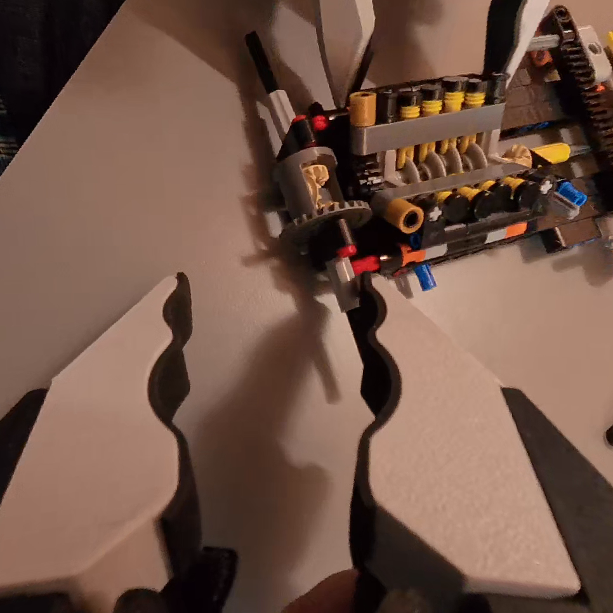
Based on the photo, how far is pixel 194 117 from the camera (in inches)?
6.48

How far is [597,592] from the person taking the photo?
62mm

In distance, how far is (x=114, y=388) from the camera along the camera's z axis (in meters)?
0.089

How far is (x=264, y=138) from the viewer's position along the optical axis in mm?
171

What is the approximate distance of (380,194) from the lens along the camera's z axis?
15.2 cm

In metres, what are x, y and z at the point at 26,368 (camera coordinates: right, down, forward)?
(-0.077, 0.017, 0.134)

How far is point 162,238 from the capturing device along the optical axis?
0.503ft

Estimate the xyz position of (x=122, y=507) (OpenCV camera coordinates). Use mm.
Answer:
(-26, 28, 68)

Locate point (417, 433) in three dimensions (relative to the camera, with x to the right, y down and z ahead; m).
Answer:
(0.017, 0.021, 0.083)

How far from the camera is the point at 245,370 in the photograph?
0.154 metres

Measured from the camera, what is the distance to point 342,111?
159mm

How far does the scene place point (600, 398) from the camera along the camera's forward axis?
195 mm
